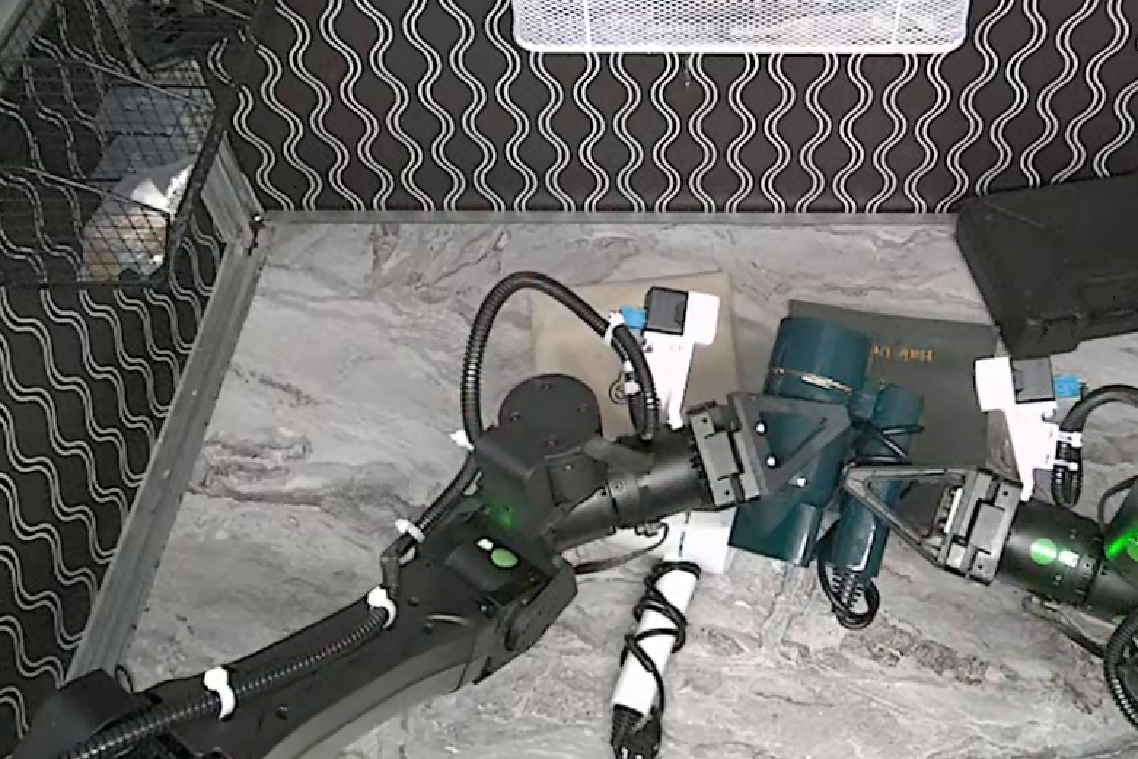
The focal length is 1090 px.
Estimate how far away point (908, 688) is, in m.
0.896
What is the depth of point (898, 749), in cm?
86.6
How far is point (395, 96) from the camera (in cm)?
115.1
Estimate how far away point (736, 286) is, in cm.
116.1
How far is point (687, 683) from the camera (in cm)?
89.8
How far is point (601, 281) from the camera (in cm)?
117.6
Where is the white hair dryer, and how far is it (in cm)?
(636, 723), 86.0 cm
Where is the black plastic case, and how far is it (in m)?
(1076, 260), 1.118 m
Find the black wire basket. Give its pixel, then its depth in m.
(114, 53), 1.020 m
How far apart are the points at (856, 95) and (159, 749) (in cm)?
90.4
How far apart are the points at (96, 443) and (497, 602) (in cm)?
58.3
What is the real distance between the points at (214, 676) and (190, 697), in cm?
1.9
